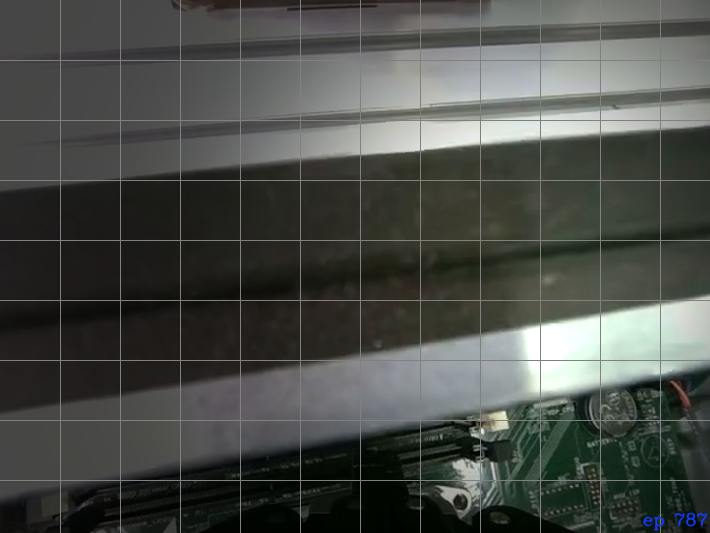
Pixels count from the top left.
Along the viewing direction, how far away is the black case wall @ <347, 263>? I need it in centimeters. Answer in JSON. {"result_cm": 3.2}
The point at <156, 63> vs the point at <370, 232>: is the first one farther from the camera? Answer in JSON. {"result": true}
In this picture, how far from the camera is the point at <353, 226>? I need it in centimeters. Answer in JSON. {"result_cm": 3.2}
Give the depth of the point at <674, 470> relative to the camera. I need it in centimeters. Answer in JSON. {"result_cm": 19.0}
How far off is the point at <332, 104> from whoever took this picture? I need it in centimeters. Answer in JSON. {"result_cm": 22.3}
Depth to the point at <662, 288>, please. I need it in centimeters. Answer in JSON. {"result_cm": 3.5}
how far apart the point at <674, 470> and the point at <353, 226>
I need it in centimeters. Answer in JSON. {"result_cm": 22.1}
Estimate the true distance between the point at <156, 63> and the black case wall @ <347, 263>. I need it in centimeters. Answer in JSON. {"result_cm": 22.3}
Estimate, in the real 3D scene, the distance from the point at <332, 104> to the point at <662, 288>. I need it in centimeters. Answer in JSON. {"result_cm": 20.6}
